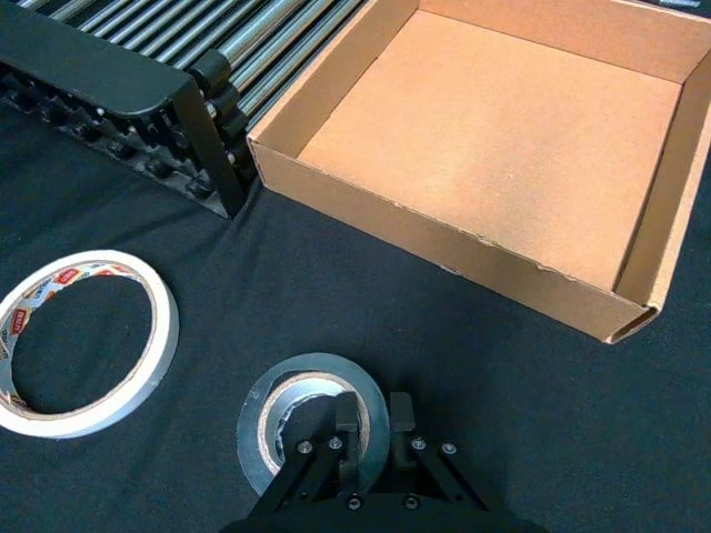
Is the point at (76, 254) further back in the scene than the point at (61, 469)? yep
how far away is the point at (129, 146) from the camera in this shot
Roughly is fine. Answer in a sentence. From the viewpoint of this photo, the point at (129, 146) is 26 cm away.
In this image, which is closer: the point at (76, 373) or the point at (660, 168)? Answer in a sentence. The point at (76, 373) and the point at (660, 168) differ in depth, and the closer of them is the point at (76, 373).
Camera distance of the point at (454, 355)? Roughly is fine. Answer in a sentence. The estimated depth of the point at (454, 355) from the camera is 20 cm.
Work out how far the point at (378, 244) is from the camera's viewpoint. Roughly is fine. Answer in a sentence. The camera's distance to the point at (378, 244) comes out to 23 cm.
